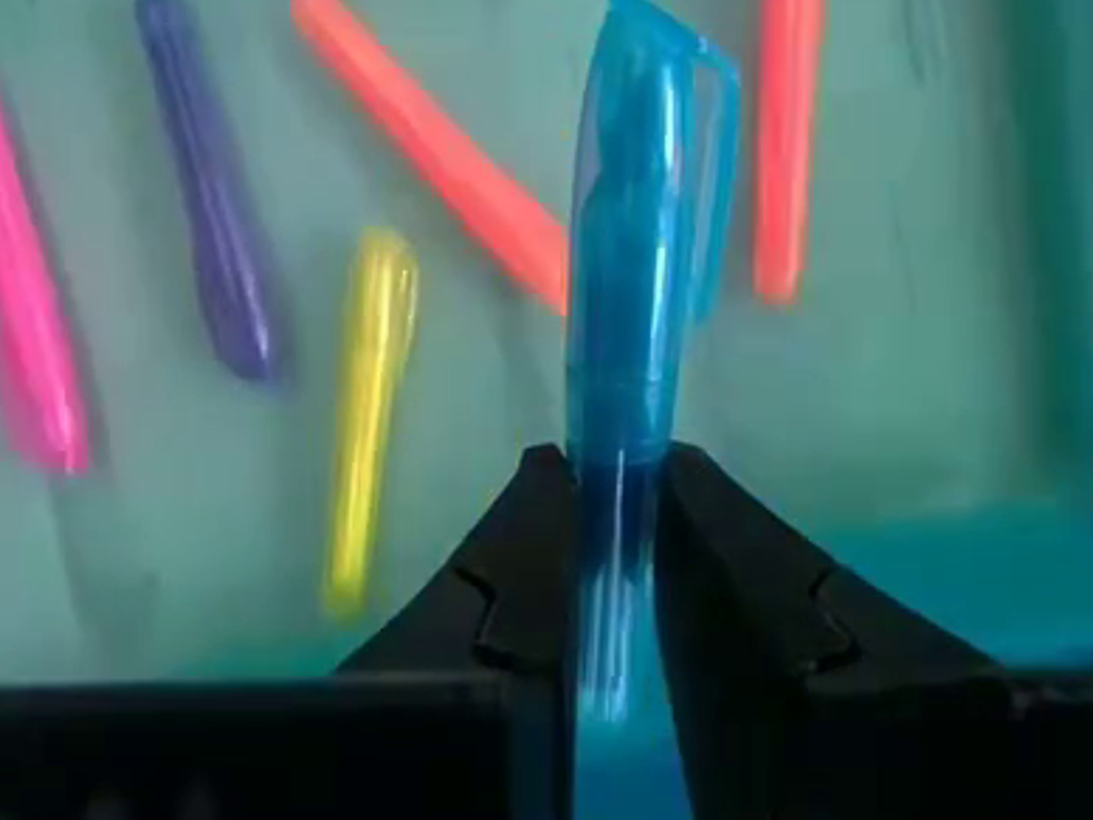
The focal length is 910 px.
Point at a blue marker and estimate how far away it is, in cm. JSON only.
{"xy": [618, 373], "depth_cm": 9.1}
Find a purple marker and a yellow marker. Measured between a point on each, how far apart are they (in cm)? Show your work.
Purple marker: pixel (238, 294), depth ≈ 20.6 cm
Yellow marker: pixel (381, 300), depth ≈ 20.5 cm
Difference in the image plane ≈ 3.3 cm
Depth difference = 20.6 - 20.5 = 0.1 cm
Distance = sqrt(difference in the image plane^2 + depth difference^2) = sqrt(3.3^2 + 0.1^2) = 3.3 cm
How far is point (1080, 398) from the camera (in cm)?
22.5
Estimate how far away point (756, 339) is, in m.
0.226
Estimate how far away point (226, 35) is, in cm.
20.4
